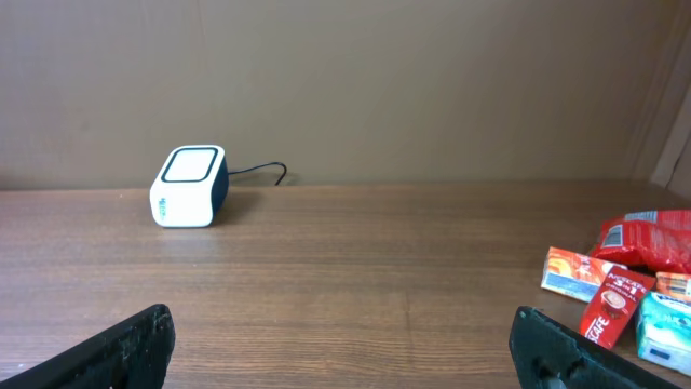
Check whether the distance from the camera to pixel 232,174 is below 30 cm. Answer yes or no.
no
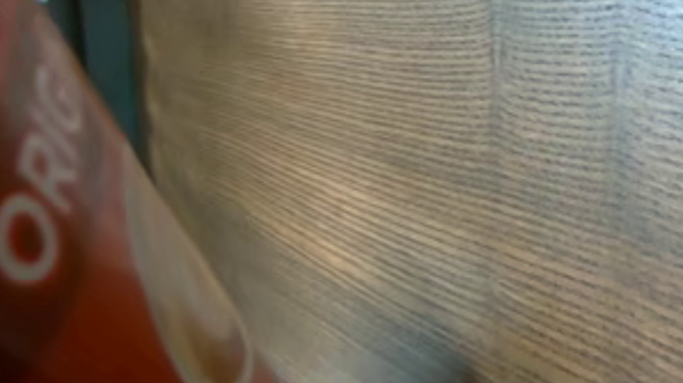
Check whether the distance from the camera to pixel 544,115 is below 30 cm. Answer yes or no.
yes
